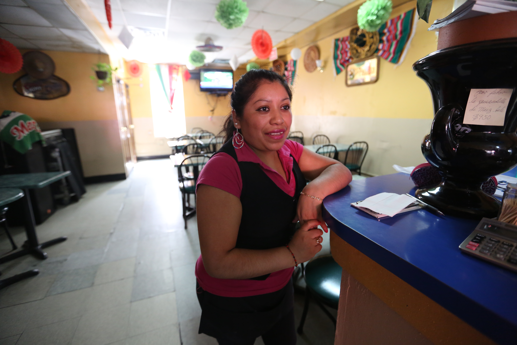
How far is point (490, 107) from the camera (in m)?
0.515
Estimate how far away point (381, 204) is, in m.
0.625
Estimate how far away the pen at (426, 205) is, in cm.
61.2
